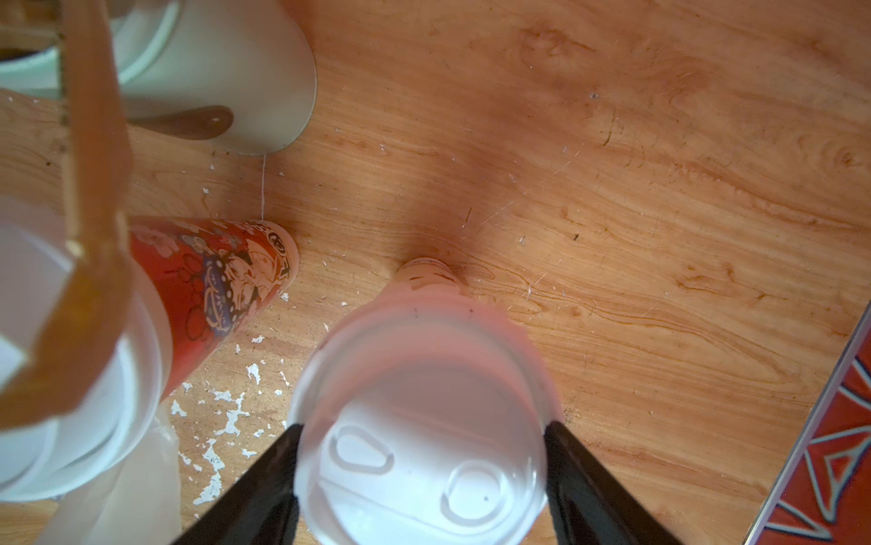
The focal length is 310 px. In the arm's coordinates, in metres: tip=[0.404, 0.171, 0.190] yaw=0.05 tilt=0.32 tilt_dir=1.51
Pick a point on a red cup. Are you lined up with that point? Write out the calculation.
Red cup: at (219, 267)
Spot straight below the gripper: (428, 440)
Offset right in the picture: about -0.100 m
Offset up in the picture: about 0.041 m
Picture right, in the arm's axes = (cos(yaw), sin(yaw)) = (cos(0.05), sin(0.05)) = (0.999, 0.050)
Picture up, in the arm's axes = (-sin(yaw), cos(yaw)) = (-0.050, 0.999)
Move = offset right * picture right + offset up * picture up = -0.100 * (0.999, 0.050) + 0.041 * (-0.050, 0.999) = (-0.102, 0.036) m
Goal = tip + move = (0.404, 0.171) + (-0.102, 0.036) = (0.302, 0.207) m
Length of the move = sqrt((-0.102)^2 + 0.036^2) = 0.108 m
Lined up (within 0.02 m)? 0.108 >= 0.02, so no
